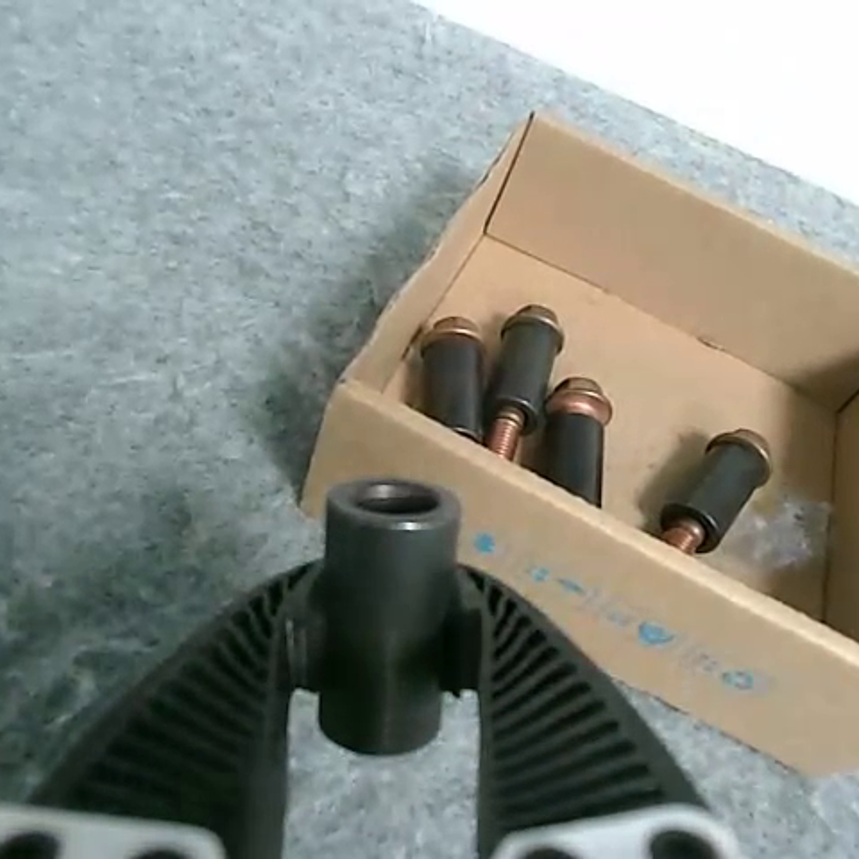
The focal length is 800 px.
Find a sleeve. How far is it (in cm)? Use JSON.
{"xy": [383, 535], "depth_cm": 10.5}
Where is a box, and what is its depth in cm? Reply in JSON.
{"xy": [625, 618], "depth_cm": 18.6}
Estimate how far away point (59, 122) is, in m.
0.275
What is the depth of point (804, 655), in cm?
17.2
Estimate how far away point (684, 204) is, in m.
0.268
